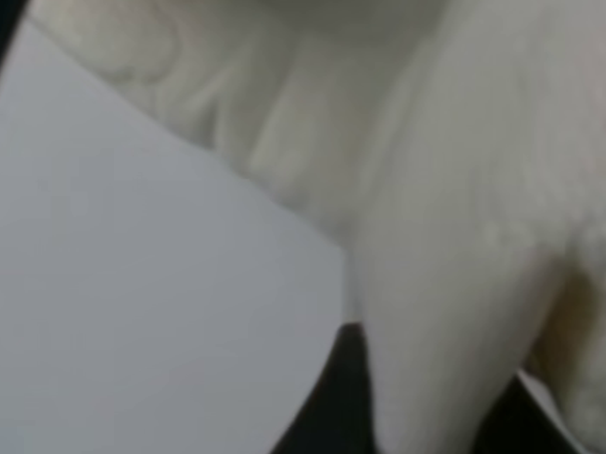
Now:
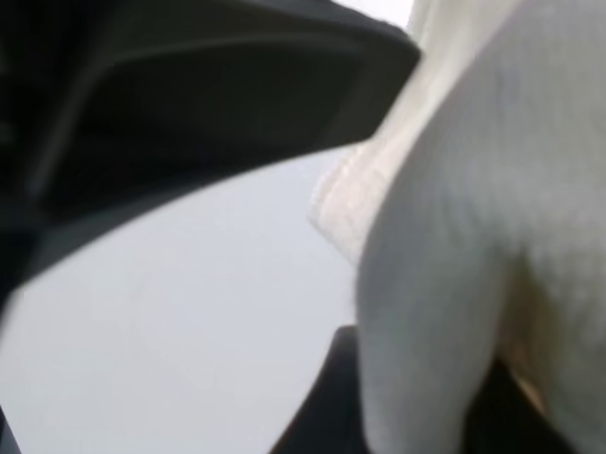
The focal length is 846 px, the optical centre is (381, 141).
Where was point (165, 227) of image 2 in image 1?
out of view
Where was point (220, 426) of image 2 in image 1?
out of view
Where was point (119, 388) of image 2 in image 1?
out of view
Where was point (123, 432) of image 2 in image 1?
out of view
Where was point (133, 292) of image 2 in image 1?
out of view
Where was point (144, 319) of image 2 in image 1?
out of view
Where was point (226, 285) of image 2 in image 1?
out of view
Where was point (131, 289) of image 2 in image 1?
out of view
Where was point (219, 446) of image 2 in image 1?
out of view
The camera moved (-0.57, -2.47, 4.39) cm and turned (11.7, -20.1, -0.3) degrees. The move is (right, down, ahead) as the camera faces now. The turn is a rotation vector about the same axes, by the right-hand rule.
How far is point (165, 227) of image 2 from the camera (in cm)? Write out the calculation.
Match in image 1: out of view, so can't triangulate
Depth by eye ≈ 30.5 cm
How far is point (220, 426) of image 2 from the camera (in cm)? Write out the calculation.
Match in image 1: out of view, so can't triangulate
Depth by eye ≈ 27.9 cm
